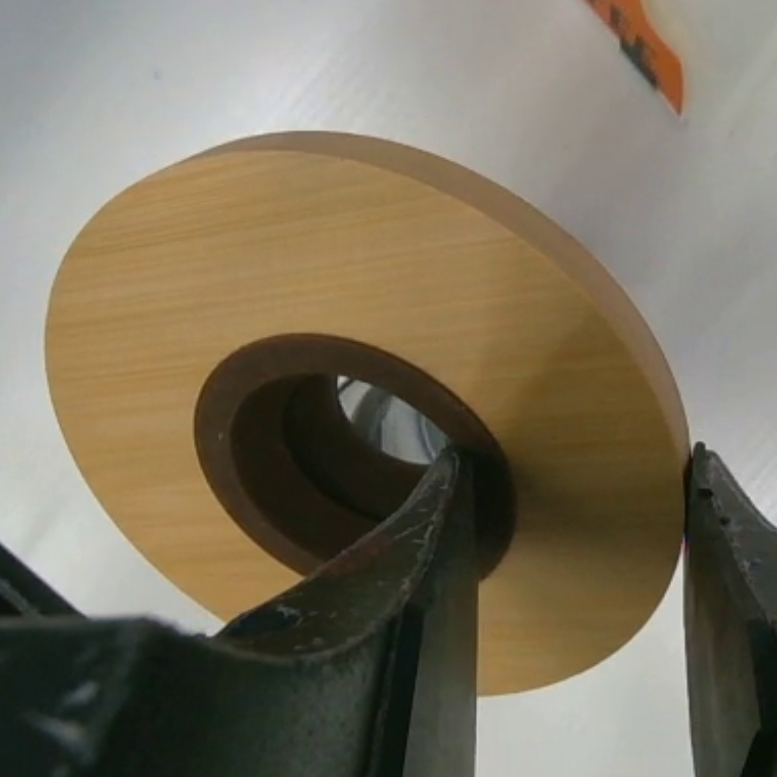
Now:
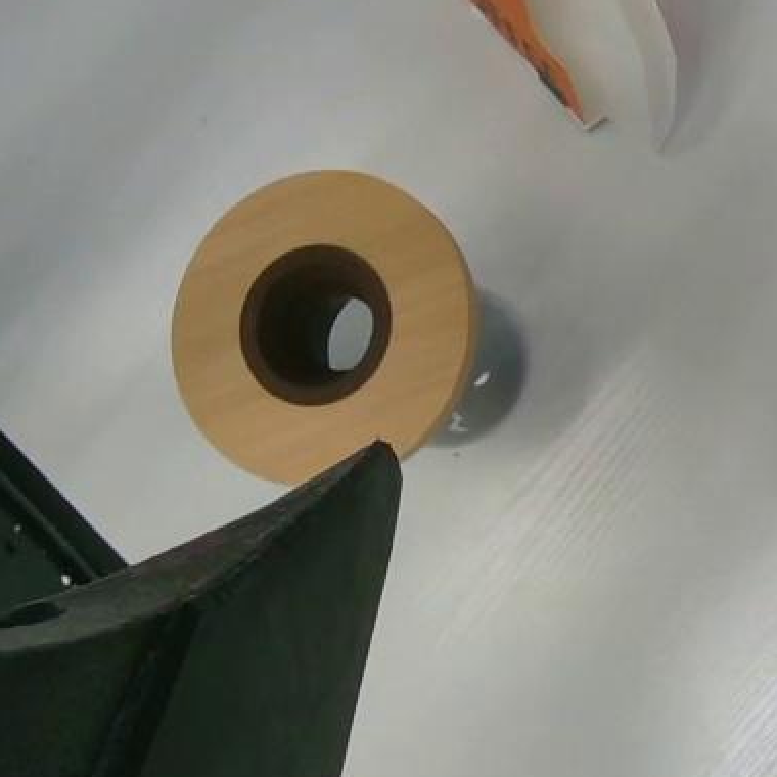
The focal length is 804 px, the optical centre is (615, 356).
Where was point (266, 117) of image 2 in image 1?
[249, 75]
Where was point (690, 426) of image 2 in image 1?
out of view
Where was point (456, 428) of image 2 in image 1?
hidden
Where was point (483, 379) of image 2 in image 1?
hidden
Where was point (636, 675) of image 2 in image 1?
hidden
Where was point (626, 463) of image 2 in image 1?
hidden
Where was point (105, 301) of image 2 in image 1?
hidden
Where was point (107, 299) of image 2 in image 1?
hidden
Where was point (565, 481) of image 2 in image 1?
hidden
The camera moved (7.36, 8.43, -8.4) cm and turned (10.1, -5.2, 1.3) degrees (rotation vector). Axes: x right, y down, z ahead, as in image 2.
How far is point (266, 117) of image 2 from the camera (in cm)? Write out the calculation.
Same point in image 1: (249, 75)
Lens distortion: small
Corrected for the turn = (249, 75) rotated by (-10.1, 5.2, -1.3) degrees = (343, 240)
Parallax in y = 240 - 117 = 123 px
Pixels from centre = 240 - 356 = -116 px
Depth = (focal length × move down - pixels from centre × move ahead) / parallax = (804 × 8.43 - (-116) × (-8.4)) / 123 = (6777.72 - 974.4) / 123 = 5803.32 / 123 = 47.2 cm
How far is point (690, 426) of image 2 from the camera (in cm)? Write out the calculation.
Same point in image 1: out of view, so can't triangulate
Depth by eye ≈ 41.5 cm
